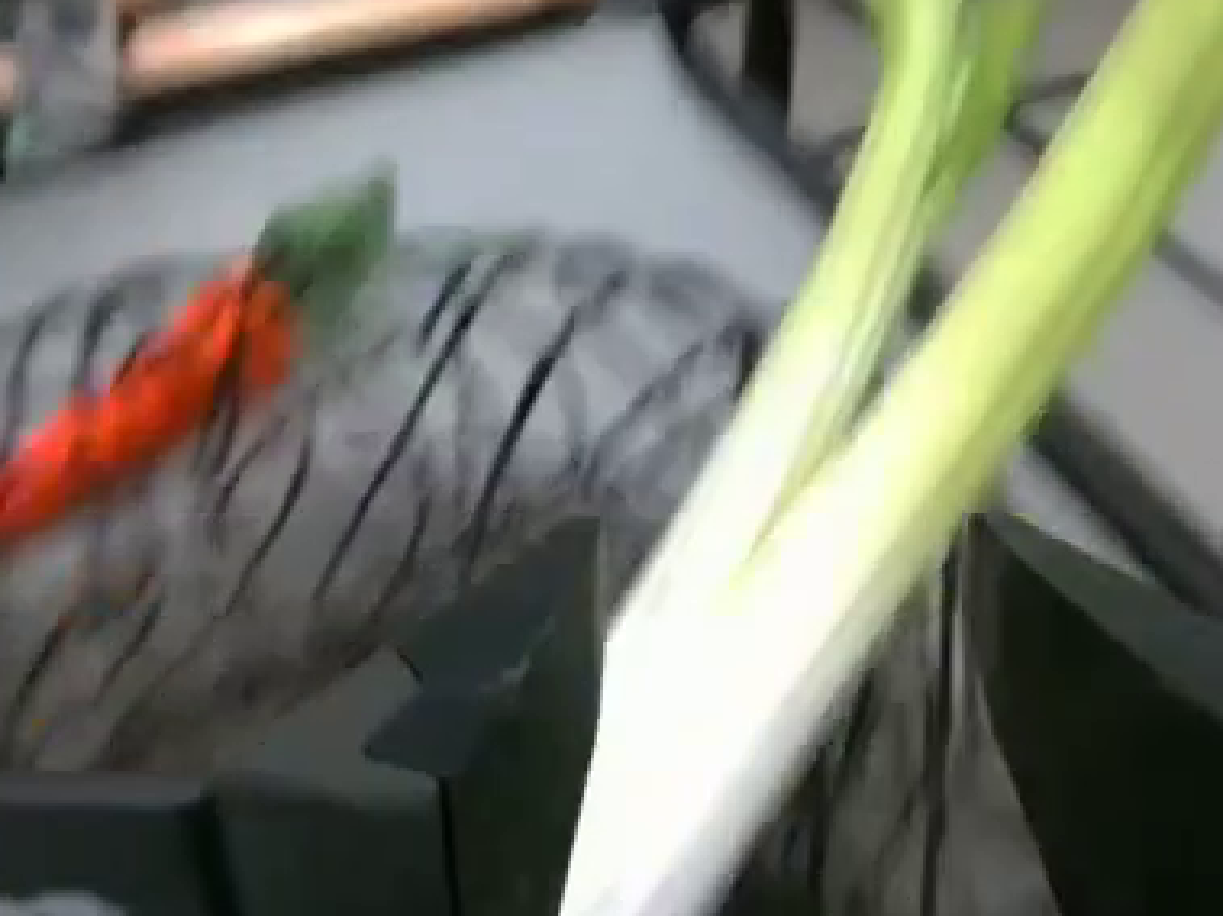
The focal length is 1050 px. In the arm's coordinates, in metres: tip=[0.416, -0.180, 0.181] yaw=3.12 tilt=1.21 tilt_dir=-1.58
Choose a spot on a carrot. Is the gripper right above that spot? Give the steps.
Carrot: pixel (133, 404)
Where the gripper would land: below the picture
Offset right in the picture ≈ -0.201 m
Offset up in the picture ≈ 0.188 m
Picture right, in the arm's axes = (cos(yaw), sin(yaw)) = (cos(3.12), sin(3.12)) = (-1.000, 0.022)
Picture up, in the arm's axes = (-sin(yaw), cos(yaw)) = (-0.022, -1.000)
Move = offset right × picture right + offset up × picture up = -0.201 × (-1.000, 0.022) + 0.188 × (-0.022, -1.000) = (0.197, -0.192) m
Target = tip + move = (0.416, -0.180) + (0.197, -0.192) = (0.613, -0.372) m
Distance to move = √(0.197² + (-0.192)²) = 0.275 m
Lined up (within 0.02 m)? 0.275 ≥ 0.02, so no
